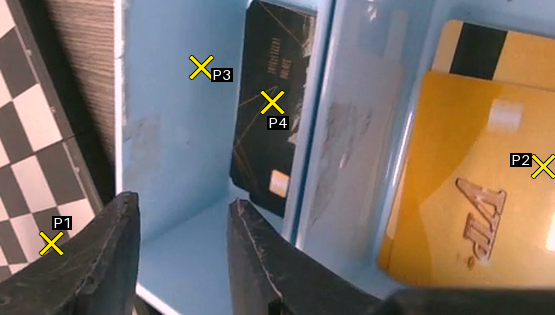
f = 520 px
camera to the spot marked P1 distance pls 13.1 inches
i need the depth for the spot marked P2 6.9 inches
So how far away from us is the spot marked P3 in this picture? 7.9 inches
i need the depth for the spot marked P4 8.7 inches
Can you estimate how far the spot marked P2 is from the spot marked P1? 11.3 inches
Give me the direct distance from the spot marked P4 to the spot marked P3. 1.4 inches
